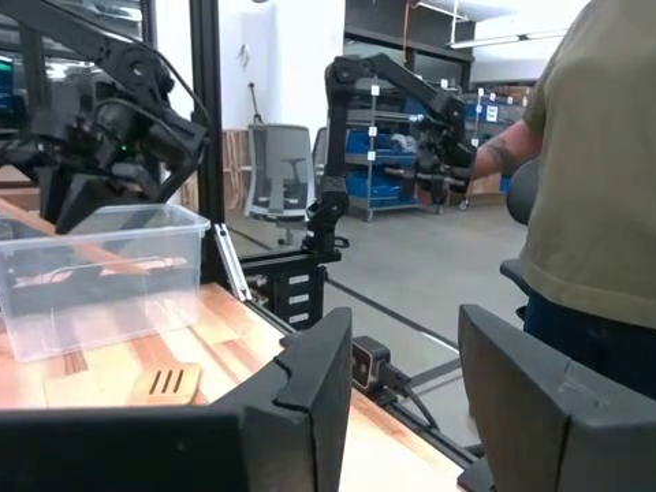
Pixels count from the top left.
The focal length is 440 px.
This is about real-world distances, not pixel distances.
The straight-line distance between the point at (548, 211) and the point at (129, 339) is 60 centimeters.
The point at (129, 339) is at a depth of 61 centimeters.
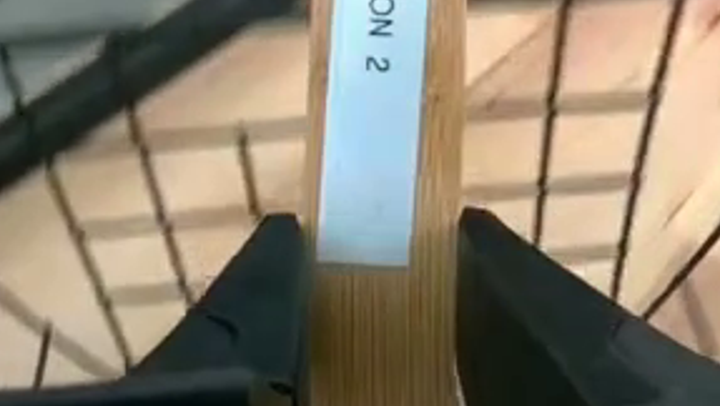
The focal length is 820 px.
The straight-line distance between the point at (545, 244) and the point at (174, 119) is 16 centimeters.
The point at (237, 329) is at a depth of 7 centimeters.
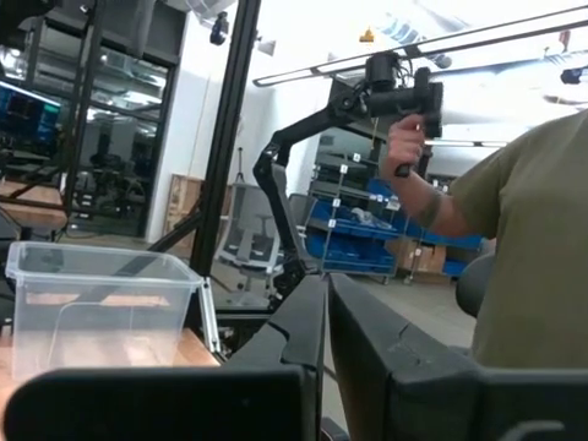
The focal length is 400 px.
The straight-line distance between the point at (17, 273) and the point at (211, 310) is 36 centimeters.
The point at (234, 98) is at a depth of 76 centimeters.
